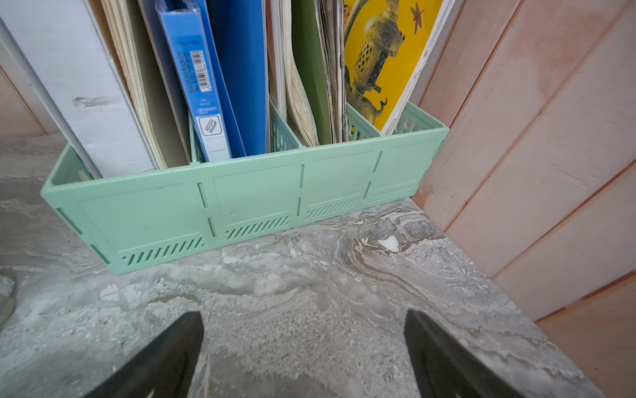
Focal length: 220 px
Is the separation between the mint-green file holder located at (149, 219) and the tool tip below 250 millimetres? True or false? True.
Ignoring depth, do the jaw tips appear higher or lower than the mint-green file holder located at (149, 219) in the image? Lower.
